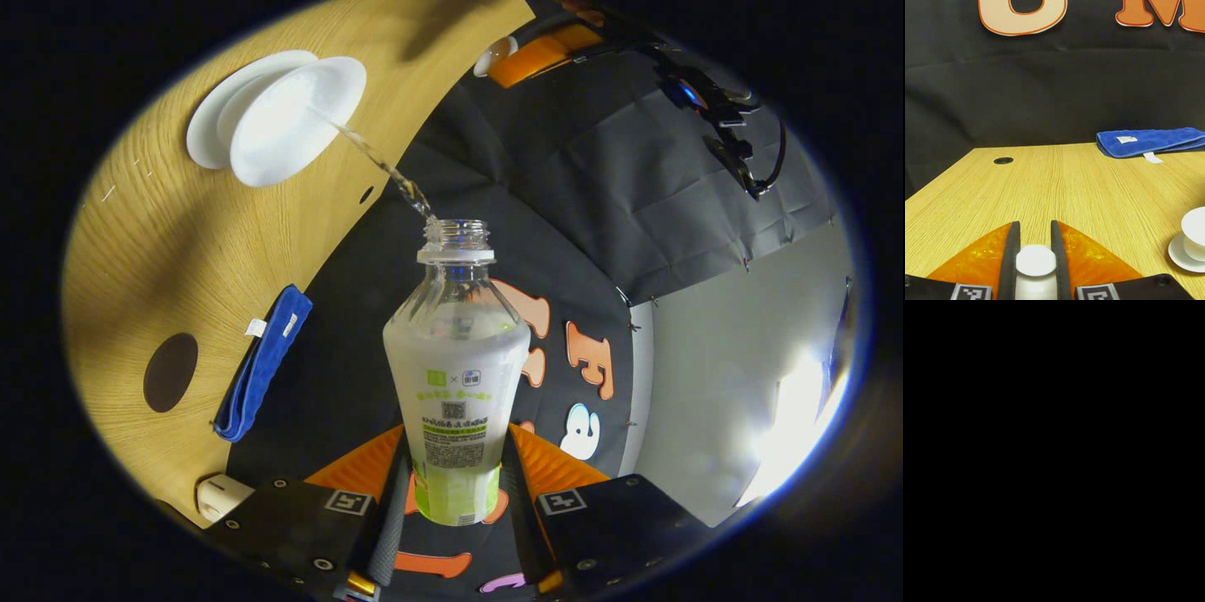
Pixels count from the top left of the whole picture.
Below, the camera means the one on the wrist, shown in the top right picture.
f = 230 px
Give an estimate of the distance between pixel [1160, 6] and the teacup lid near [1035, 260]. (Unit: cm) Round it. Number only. 77
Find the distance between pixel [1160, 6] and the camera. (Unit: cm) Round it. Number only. 50
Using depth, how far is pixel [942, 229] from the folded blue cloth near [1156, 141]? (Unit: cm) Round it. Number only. 61
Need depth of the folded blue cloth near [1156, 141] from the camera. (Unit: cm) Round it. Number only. 63
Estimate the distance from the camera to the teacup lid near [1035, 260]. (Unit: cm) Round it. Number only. 11
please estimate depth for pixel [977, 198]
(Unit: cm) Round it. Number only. 42
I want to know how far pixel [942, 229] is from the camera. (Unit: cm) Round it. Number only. 30
